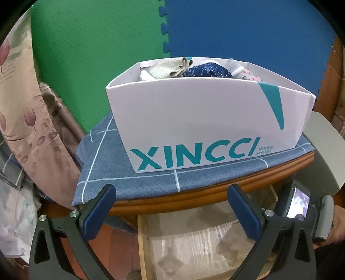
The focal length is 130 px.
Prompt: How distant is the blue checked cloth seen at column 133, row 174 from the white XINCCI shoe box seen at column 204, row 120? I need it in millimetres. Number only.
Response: 110

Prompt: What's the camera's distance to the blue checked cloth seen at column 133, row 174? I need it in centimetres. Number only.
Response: 16.5

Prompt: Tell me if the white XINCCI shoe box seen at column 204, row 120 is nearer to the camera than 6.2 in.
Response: Yes

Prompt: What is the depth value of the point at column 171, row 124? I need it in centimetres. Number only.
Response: 12.3

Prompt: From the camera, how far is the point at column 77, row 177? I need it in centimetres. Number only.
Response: 45.5

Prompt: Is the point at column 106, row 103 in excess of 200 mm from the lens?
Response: Yes

